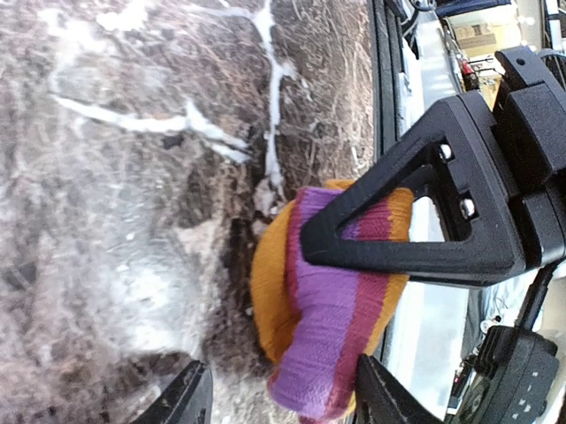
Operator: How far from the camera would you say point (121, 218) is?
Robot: About 7.9cm.
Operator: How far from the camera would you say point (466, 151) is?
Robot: About 8.7cm.
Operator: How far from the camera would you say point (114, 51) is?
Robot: About 7.6cm.
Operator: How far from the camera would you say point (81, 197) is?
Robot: About 7.1cm.
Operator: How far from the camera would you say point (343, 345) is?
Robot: About 9.2cm.
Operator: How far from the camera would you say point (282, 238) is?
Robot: About 11.9cm.
